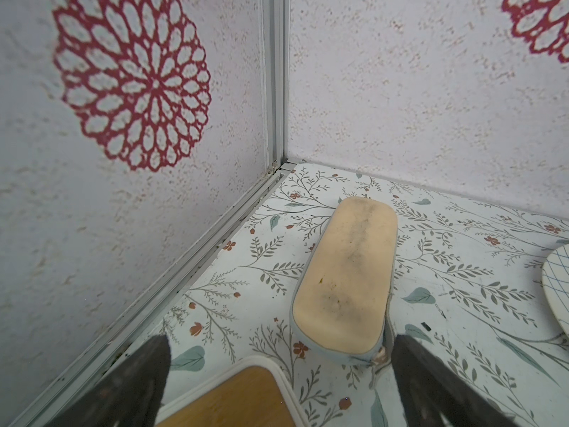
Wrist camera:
Say whether pixel column 65, row 191 sits closer to the lens than pixel column 315, row 63 does. Answer: yes
I want to know how far pixel column 535, row 53 is from the camera. In cm, please. A rough figure will do. Answer: 28 cm
What's the range from the camera to pixel column 23, row 319 in cm? A rough figure will do. Answer: 19 cm
Can you tell me which is farther away, pixel column 336, row 198 or pixel column 274, row 334? Answer: pixel column 336, row 198
Distance of pixel column 7, row 124 from the lens in cm? A rough figure will do. Answer: 17 cm
